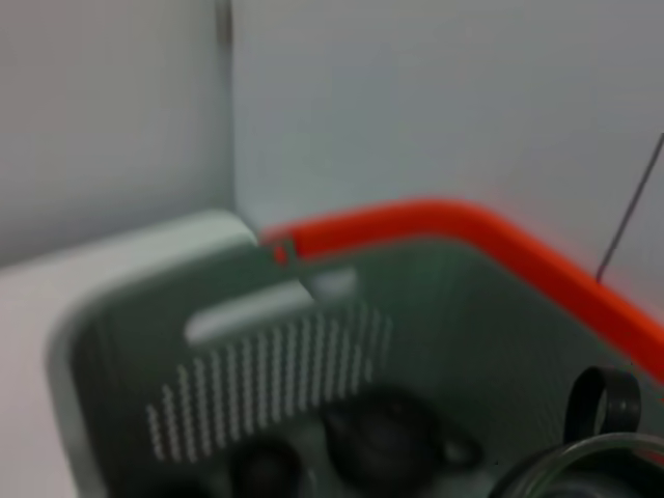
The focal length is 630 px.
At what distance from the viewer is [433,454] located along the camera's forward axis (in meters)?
0.469

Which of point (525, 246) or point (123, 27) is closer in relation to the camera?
point (525, 246)

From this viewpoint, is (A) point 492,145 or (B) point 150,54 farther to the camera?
(B) point 150,54

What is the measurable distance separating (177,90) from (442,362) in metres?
0.347

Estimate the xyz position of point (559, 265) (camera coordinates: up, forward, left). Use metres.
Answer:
(-0.008, 0.387, -0.135)

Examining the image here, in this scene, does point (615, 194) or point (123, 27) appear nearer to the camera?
point (615, 194)

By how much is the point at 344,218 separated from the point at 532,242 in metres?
0.122

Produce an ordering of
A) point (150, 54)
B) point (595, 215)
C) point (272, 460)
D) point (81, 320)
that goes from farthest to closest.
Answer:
point (150, 54), point (272, 460), point (595, 215), point (81, 320)

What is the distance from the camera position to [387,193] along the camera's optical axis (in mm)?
507

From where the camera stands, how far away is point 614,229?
361 millimetres

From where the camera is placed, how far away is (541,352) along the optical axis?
401 mm

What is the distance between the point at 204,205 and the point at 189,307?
37.5 cm

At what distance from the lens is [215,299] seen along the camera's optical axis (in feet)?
1.096

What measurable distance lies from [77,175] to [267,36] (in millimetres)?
222

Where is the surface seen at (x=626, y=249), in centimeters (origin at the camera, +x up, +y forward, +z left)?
(0.1, 36.0, -16.3)

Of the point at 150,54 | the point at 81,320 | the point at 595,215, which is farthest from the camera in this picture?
the point at 150,54

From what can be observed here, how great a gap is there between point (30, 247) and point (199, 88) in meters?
0.221

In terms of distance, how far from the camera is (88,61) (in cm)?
54.0

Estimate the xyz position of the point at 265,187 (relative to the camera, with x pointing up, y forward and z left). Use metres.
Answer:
(0.067, 0.658, 0.078)

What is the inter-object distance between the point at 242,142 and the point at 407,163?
23.2 centimetres

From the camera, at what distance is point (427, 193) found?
0.469m

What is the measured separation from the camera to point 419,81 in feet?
1.452

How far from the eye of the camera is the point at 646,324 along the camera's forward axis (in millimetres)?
351
